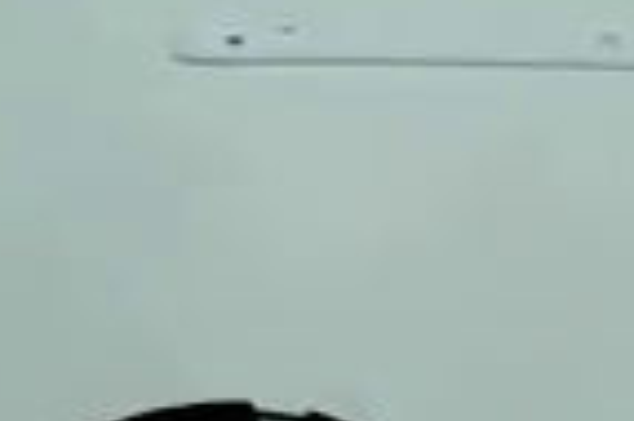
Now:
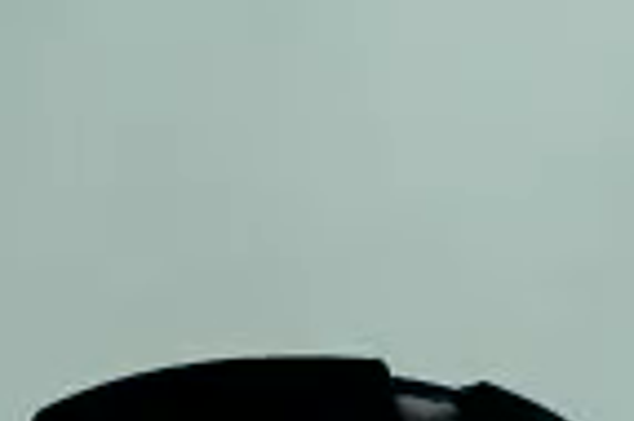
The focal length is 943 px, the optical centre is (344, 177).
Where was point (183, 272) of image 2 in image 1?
[113, 381]
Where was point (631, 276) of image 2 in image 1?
[460, 350]
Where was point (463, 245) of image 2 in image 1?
[325, 341]
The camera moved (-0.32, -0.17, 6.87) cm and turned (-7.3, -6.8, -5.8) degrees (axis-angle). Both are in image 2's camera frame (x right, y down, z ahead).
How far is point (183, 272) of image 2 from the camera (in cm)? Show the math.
Match in image 1: (113, 381)
Lens distortion: too large to triangulate
Depth ≈ 21.2 cm
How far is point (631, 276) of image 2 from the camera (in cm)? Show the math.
Match in image 1: (460, 350)
Lens distortion: too large to triangulate
Depth ≈ 22.4 cm
